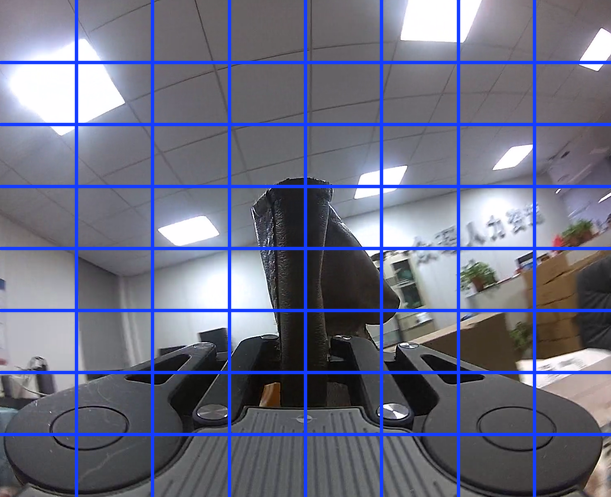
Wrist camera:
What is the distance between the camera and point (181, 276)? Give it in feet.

13.5 ft

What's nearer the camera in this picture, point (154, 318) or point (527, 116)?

point (527, 116)

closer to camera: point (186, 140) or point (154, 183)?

point (186, 140)

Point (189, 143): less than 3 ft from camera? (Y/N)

N

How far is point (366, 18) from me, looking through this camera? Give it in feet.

4.6 ft

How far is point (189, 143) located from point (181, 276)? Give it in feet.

8.2 ft

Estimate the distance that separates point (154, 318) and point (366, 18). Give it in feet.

13.8 ft

